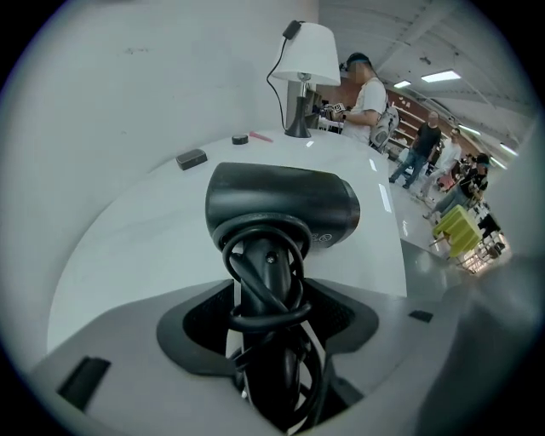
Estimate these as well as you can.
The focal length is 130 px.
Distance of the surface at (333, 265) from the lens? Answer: about 12.8 centimeters
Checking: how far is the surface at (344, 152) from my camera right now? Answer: about 35.2 centimeters
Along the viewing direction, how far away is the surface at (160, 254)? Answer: about 12.8 centimeters
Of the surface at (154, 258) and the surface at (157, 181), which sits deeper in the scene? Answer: the surface at (157, 181)
